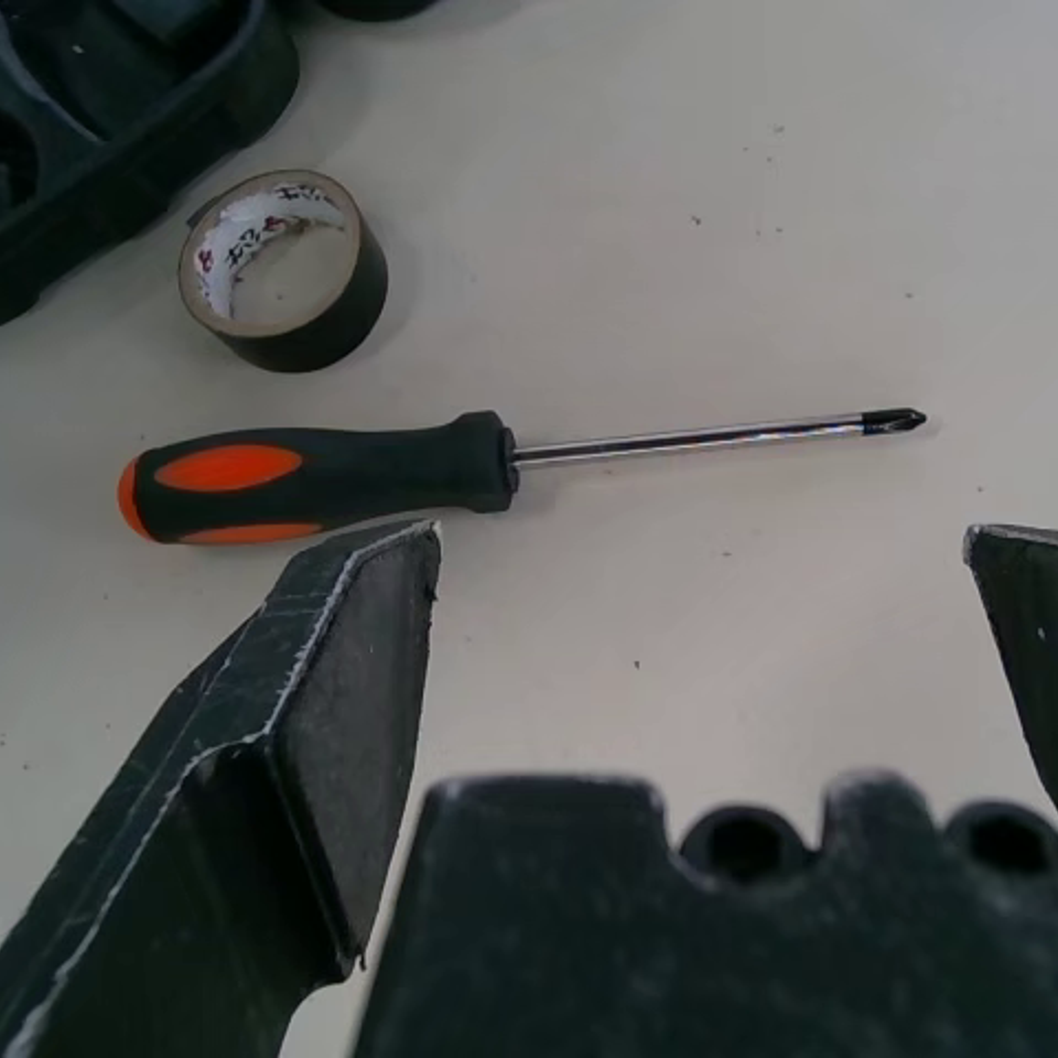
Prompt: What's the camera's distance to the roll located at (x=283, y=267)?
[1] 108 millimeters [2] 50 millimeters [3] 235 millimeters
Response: 3

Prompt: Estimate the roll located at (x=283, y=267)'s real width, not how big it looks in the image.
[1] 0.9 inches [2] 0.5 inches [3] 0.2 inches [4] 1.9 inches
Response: 4

